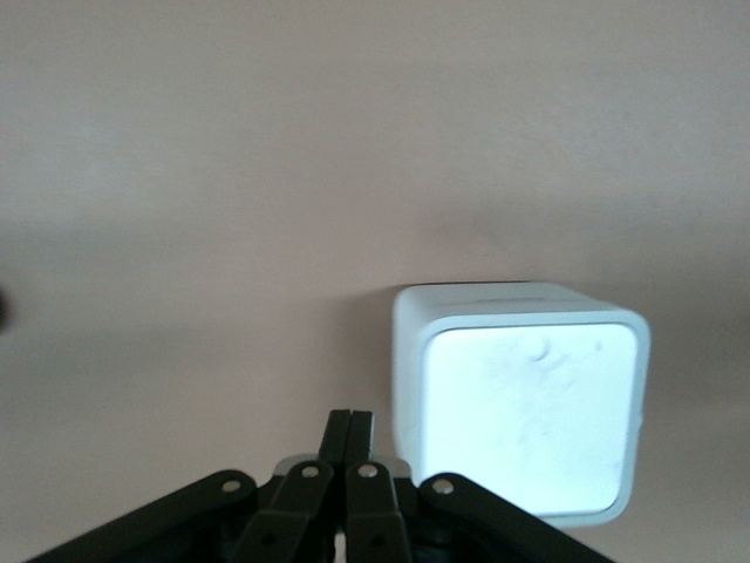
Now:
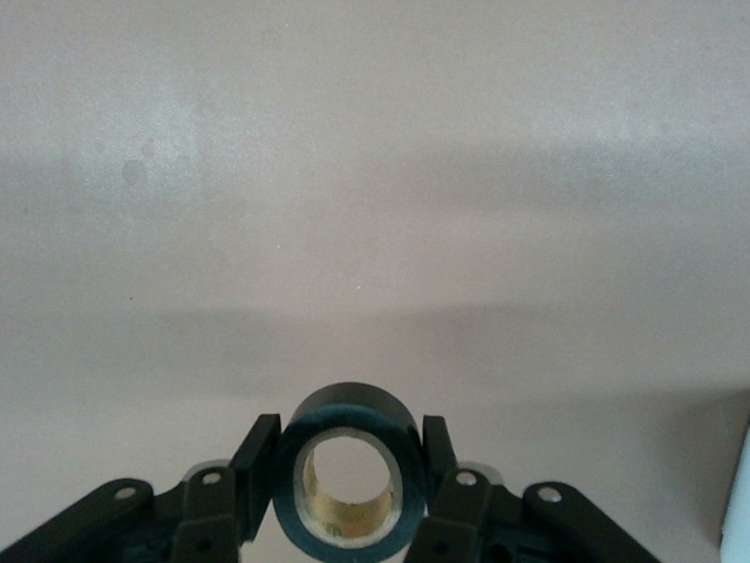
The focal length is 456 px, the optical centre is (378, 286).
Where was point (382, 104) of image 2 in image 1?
[70, 70]
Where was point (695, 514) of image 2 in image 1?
[375, 393]
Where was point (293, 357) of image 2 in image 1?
[27, 269]
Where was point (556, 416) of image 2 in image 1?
[247, 313]
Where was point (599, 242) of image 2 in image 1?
[253, 172]
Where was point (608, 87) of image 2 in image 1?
[238, 57]
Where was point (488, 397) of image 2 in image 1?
[189, 298]
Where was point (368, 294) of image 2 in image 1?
[81, 217]
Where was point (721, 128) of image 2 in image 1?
[325, 87]
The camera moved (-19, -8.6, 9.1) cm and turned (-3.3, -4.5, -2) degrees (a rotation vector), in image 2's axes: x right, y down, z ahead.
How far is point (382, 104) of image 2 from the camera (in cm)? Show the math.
Same point in image 1: (70, 70)
Lens distortion: small
With the camera's turn undone = (70, 70) rotated by (3.3, 4.5, 2) degrees = (119, 38)
Shift in x = 119 - 382 = -263 px
Pixels from centre = 119 - 378 = -259 px
Depth = (focal length · move right - pixels from centre · move ahead) / shift = (456 · (-19) - (-259) · 9.1) / (-263) = (-8664 - (-2356.9)) / (-263) = -6307.1 / (-263) = 24.0 cm
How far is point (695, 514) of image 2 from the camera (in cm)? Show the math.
Same point in image 1: (375, 393)
Lens distortion: small
With the camera's turn undone = (375, 393) rotated by (3.3, 4.5, 2) degrees = (407, 366)
Shift in x = 407 - 695 = -288 px
Pixels from centre = 407 - 378 = 29 px
Depth = (focal length · move right - pixels from centre · move ahead) / shift = (456 · (-19) - 29 · 9.1) / (-288) = (-8664 - 263.9) / (-288) = -8927.9 / (-288) = 31.0 cm
